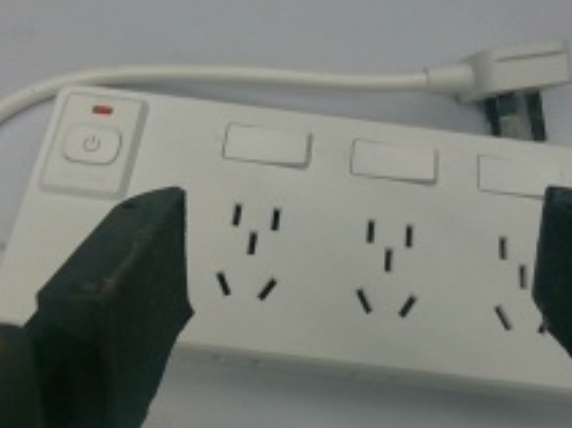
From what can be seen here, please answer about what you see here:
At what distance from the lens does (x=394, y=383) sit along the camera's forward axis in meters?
0.187

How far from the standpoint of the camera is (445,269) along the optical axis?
0.609 ft

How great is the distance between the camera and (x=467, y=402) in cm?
19.4

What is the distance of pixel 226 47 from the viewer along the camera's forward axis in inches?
9.64

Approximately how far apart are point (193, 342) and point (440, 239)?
0.275 feet

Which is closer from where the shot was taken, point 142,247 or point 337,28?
point 142,247

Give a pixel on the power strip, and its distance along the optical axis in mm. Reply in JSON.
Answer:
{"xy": [332, 261], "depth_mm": 186}

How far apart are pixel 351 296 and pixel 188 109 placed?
85 millimetres

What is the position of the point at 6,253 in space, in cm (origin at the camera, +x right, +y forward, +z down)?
(-8.6, 18.5, 1.2)

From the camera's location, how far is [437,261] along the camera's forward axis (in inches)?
7.35

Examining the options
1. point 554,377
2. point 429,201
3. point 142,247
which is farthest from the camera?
point 429,201

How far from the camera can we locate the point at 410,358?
17.5 centimetres

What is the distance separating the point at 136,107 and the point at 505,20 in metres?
0.165

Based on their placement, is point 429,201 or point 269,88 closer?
point 429,201

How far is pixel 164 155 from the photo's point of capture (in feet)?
0.651

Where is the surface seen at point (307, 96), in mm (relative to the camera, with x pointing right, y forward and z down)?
(9, 236, -48)

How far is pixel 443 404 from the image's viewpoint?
194mm
